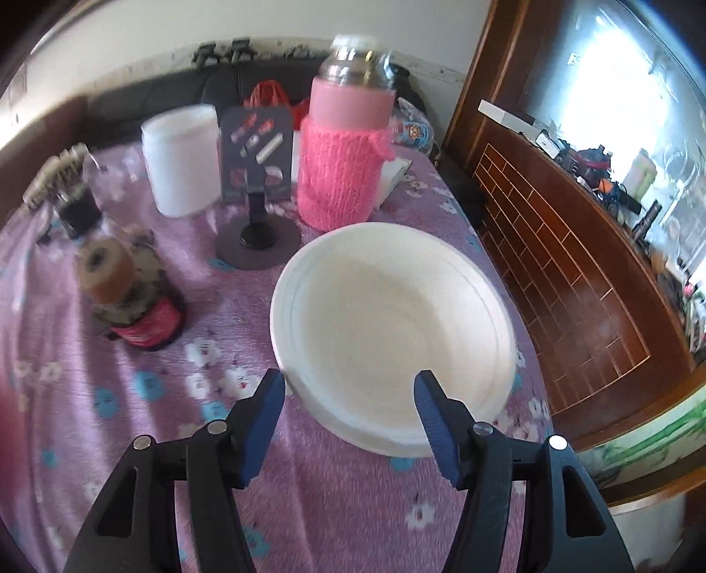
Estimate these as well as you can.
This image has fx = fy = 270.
The estimated distance from the surface at <260, 414> to the surface at <145, 202> is 32.3 cm.
The distance between the lens and the surface at <293, 95> is 90.3 cm.
As far as I can tell, the surface at <145, 202> is 24.9 cm from the camera.
The z-distance from the camera to the surface at <260, 414> is 8.2 cm.
The vector from the surface at <511, 280> to the surface at <180, 147> has a length of 92.7 cm.
Measured in 3D, the distance from the surface at <293, 95> to the surface at <512, 158> is 92.7 cm.
Comparing how far the surface at <174, 317> and the surface at <511, 280> are from the camera, the nearer is the surface at <174, 317>.
The depth of the surface at <180, 147> is 18.4 cm.
